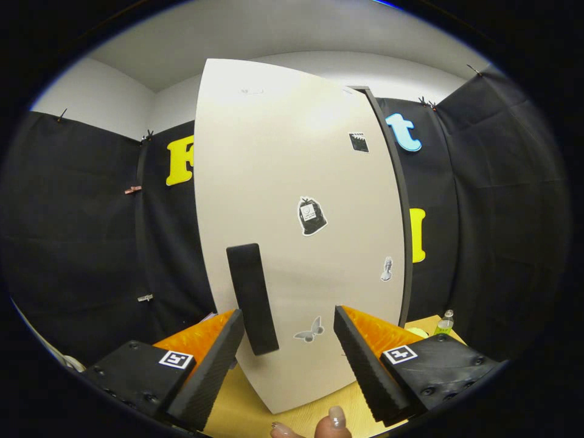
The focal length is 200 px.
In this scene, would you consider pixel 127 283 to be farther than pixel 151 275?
No

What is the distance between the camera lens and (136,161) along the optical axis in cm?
87.5

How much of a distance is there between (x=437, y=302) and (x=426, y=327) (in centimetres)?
23.0

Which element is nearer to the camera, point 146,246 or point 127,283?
point 127,283

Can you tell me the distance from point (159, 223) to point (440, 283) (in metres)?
1.471

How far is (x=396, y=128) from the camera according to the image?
77.2 centimetres

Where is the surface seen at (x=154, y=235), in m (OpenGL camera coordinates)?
(-0.696, -0.090, -0.839)

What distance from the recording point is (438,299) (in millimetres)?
754

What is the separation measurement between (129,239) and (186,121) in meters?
0.817

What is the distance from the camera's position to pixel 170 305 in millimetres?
788

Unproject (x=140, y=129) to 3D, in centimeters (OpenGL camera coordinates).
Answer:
(-101.3, 71.6, -91.4)

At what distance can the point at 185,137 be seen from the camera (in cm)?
86.3

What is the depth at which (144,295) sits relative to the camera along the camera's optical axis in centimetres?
73.1

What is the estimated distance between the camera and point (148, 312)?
708 millimetres

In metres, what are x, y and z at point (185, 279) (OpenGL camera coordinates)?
(-0.513, -0.330, -0.819)

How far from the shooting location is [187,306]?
800mm

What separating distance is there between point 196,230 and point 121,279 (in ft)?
1.603

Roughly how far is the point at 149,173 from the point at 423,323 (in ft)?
5.398

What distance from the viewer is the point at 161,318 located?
0.752 metres

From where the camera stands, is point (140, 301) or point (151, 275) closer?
point (140, 301)

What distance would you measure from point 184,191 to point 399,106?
1.210 metres
